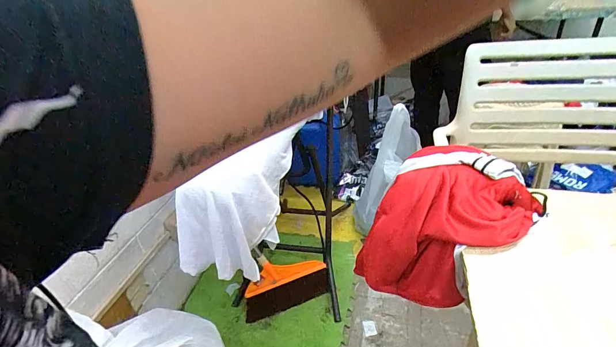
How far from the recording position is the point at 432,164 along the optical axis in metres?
0.565

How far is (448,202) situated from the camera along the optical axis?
1.693ft

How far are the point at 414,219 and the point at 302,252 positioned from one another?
2.656 feet

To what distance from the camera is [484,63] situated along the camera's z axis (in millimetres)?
797

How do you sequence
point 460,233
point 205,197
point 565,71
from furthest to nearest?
point 565,71, point 205,197, point 460,233

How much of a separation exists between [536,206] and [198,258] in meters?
0.683

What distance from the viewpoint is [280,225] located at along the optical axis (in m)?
1.470

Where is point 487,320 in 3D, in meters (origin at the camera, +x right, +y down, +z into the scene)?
(0.220, 0.180, 0.416)

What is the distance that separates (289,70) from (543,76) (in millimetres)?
902

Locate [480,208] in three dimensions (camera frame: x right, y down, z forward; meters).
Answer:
(0.259, 0.052, 0.507)

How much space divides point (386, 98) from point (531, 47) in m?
1.485

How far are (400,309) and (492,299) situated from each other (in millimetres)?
759

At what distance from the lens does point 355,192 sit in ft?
5.423

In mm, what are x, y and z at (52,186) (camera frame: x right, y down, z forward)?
(-103, 5, 136)

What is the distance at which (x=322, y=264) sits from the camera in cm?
119.8

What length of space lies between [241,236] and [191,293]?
65.5cm

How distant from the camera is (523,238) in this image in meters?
0.492

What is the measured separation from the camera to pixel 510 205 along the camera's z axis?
530mm

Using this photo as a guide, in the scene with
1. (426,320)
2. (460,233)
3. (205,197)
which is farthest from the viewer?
(426,320)

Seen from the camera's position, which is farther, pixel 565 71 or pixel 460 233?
pixel 565 71

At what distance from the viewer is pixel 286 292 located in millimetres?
1195

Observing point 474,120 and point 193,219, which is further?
point 474,120
